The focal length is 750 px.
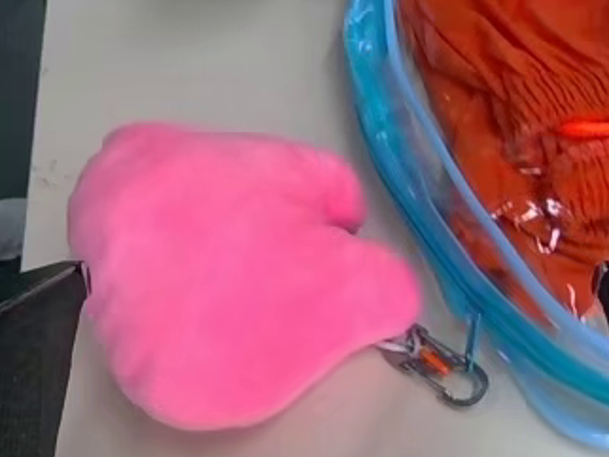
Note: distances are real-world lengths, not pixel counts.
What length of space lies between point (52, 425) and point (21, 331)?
15 millimetres

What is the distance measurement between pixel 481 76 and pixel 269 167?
0.283 ft

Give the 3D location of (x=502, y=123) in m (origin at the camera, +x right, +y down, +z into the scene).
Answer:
(0.064, -0.034, 0.247)

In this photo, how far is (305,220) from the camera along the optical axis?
21.4 centimetres

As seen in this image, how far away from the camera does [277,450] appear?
21.4 cm

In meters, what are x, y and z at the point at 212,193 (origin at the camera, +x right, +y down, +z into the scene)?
(-0.026, -0.010, 0.208)

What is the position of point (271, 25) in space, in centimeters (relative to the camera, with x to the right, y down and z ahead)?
(-1.4, -8.8, 32.1)

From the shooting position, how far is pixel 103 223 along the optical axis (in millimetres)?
201

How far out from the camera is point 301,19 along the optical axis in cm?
32.2

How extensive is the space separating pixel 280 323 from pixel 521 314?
0.070 metres

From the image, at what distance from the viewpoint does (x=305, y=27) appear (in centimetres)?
31.9

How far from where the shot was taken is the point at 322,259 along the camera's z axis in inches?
8.12

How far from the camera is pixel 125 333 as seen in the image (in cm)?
19.4

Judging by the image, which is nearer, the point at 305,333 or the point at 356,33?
the point at 305,333

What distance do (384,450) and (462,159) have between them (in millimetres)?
95

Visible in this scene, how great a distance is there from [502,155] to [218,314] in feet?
0.350

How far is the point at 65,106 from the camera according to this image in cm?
29.0

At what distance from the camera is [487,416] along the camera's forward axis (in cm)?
21.9

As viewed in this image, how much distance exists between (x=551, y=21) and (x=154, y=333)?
17.2cm

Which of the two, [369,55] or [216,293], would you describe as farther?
[369,55]
